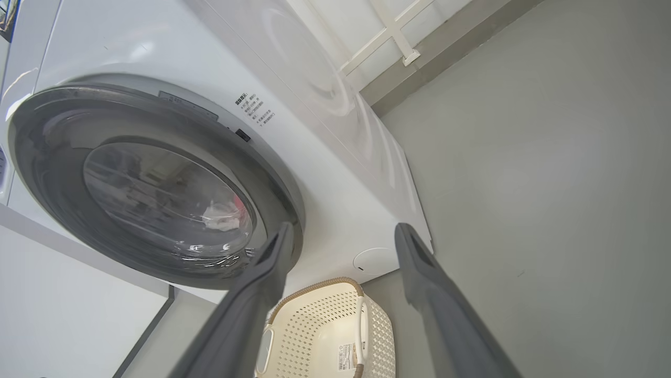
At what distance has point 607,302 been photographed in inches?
13.96

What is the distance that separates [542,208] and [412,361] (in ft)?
1.291

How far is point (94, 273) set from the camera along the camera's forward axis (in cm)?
145.6

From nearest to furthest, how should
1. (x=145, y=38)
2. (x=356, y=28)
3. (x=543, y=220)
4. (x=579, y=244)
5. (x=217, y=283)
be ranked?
(x=145, y=38), (x=579, y=244), (x=543, y=220), (x=217, y=283), (x=356, y=28)

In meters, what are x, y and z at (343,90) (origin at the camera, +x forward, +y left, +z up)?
(0.622, -0.023, 0.293)

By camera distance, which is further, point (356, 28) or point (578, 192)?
point (356, 28)

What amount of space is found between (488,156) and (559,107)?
18.4 cm

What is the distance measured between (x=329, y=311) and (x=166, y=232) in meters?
0.431

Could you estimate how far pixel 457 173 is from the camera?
2.265ft

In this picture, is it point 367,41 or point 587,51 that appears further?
point 367,41

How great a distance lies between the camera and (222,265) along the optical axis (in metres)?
0.575

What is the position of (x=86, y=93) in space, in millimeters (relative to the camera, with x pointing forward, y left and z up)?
(284, 283, 135)

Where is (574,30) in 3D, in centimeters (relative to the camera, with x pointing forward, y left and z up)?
(67.9, -68.0, 51.1)

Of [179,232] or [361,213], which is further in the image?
[179,232]

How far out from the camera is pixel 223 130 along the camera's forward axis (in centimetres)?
32.3

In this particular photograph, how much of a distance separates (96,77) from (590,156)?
2.716ft

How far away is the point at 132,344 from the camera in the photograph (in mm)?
1601

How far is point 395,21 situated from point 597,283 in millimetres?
1132

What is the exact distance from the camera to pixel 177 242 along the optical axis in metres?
0.591

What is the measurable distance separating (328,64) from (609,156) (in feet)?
2.022

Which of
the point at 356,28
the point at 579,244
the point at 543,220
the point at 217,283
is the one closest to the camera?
the point at 579,244

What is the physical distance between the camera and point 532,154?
0.570m

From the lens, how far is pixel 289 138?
14.72 inches
